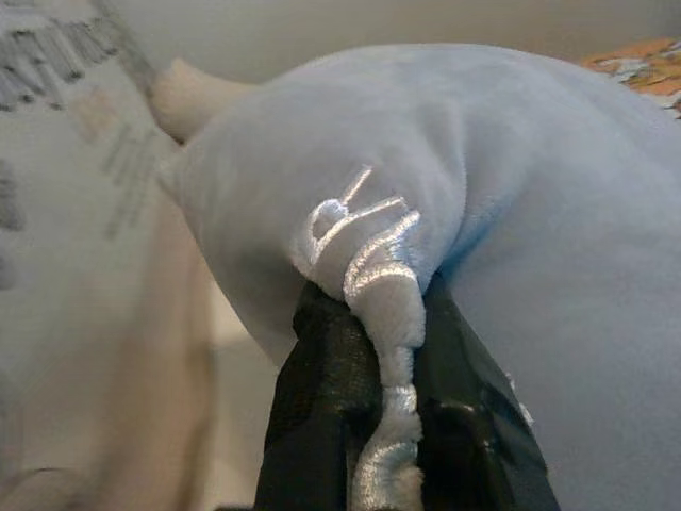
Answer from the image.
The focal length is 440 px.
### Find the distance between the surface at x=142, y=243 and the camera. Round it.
~52 centimetres

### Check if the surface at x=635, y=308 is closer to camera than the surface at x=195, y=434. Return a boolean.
true

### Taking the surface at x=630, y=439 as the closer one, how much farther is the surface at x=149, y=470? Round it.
~23 centimetres

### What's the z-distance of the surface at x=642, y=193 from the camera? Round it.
~12 centimetres

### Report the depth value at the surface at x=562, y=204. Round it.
~11 centimetres

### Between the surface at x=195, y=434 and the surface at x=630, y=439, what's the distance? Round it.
~35 centimetres

